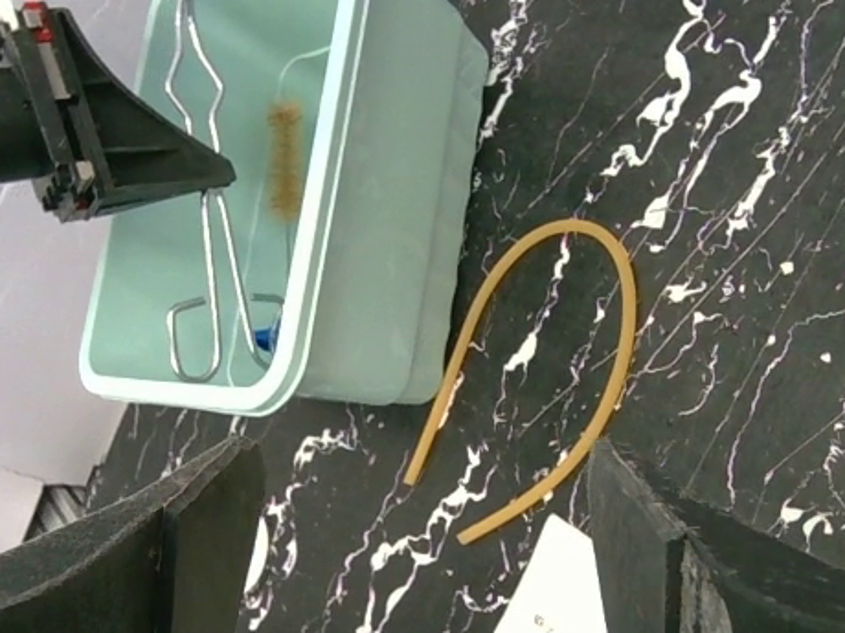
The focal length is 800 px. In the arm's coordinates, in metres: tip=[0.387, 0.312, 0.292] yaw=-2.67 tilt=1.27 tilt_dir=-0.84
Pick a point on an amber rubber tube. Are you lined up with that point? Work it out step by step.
Amber rubber tube: pixel (572, 224)
Where the gripper would land if lowered straight down: (824, 537)
Gap right in the picture ≈ -0.114 m
Gap up in the picture ≈ 0.186 m
Picture right, in the arm's axes = (cos(yaw), sin(yaw)) = (cos(-2.67), sin(-2.67)) = (-0.891, -0.454)
Picture up, in the arm's axes = (-sin(yaw), cos(yaw)) = (0.454, -0.891)
Move = gap right × picture right + gap up × picture up = -0.114 × (-0.891, -0.454) + 0.186 × (0.454, -0.891) = (0.186, -0.114) m
Goal = tip + move = (0.387, 0.312) + (0.186, -0.114) = (0.573, 0.198) m
Distance to move = √(0.186² + (-0.114)²) = 0.218 m
Lined up (within 0.02 m)? 0.218 ≥ 0.02, so no
